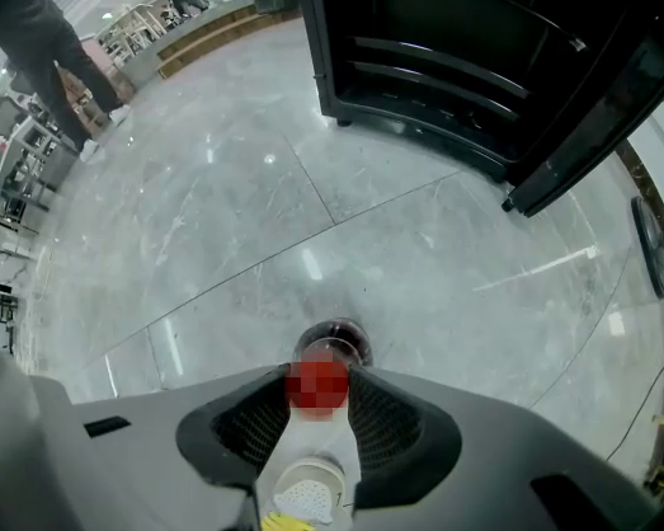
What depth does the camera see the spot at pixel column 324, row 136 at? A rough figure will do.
34 cm.

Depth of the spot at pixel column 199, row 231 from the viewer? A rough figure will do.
30 cm.

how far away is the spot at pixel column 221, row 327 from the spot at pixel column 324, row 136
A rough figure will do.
39 cm.

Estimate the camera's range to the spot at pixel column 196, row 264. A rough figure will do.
29 cm.

